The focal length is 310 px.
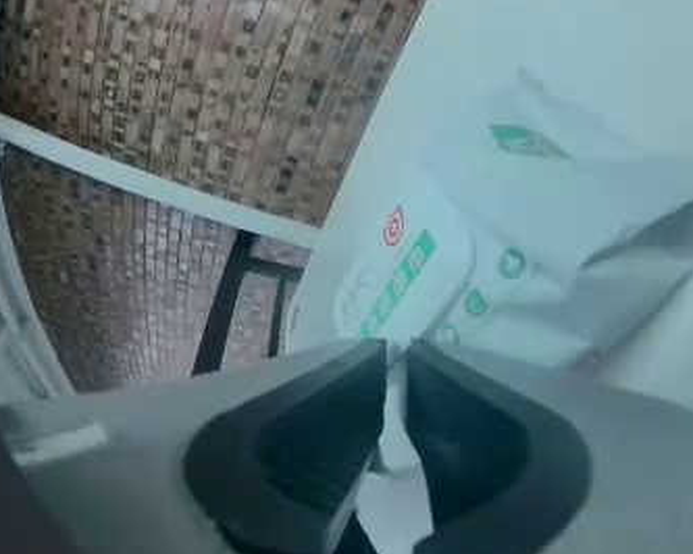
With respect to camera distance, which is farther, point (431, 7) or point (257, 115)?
point (257, 115)

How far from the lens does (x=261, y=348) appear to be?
87.38 inches

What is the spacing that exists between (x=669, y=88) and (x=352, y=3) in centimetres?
112.8

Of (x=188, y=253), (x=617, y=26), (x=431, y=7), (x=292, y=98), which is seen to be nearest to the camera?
(x=617, y=26)

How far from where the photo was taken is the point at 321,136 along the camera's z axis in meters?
1.181

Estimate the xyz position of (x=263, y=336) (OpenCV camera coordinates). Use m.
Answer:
(-0.533, 0.390, 2.119)

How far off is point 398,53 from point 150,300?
1924mm

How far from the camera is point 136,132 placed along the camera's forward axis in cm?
113.6

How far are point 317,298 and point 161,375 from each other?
8.394 feet

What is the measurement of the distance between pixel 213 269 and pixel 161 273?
0.319 meters

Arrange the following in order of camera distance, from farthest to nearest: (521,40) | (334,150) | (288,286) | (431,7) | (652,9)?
(288,286) > (334,150) > (431,7) > (521,40) > (652,9)

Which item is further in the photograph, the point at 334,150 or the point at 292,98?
the point at 334,150

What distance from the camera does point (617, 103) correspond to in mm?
105

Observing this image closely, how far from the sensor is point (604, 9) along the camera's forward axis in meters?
0.102

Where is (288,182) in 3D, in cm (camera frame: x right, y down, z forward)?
(-26.0, -39.7, 132.8)

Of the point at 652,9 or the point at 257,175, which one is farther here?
the point at 257,175

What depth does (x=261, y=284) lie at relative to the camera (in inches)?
69.95

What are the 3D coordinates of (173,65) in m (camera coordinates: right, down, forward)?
(-0.685, -0.732, 0.954)

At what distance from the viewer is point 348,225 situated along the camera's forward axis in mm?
513

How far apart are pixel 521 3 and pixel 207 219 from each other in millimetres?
1523

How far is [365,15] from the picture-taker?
0.844 m

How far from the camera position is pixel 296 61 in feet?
3.158

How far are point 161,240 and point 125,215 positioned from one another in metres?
0.213
